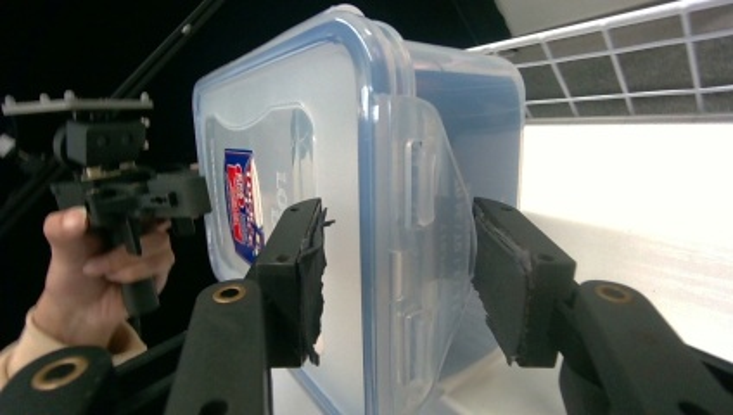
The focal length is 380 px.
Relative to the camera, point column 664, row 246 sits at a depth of 30 cm.
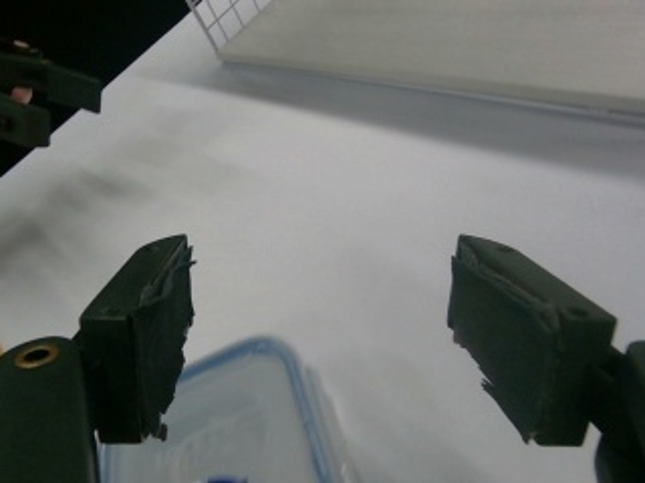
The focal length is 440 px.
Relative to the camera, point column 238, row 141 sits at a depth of 35 cm.
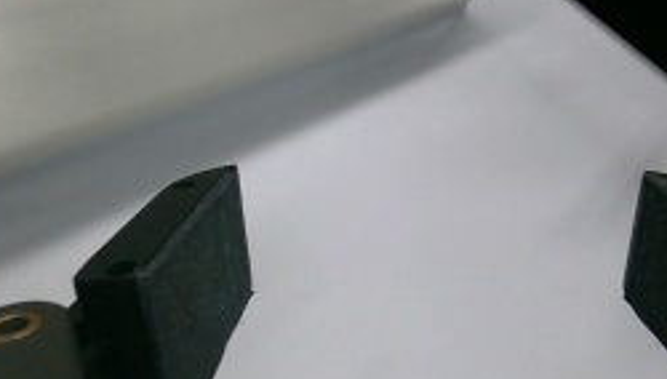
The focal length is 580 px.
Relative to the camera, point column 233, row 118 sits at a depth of 30 cm.
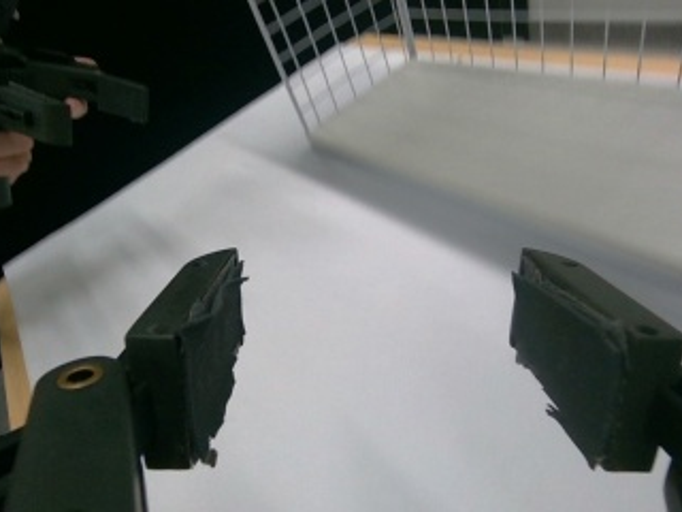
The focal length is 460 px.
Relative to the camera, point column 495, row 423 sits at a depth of 22 cm.
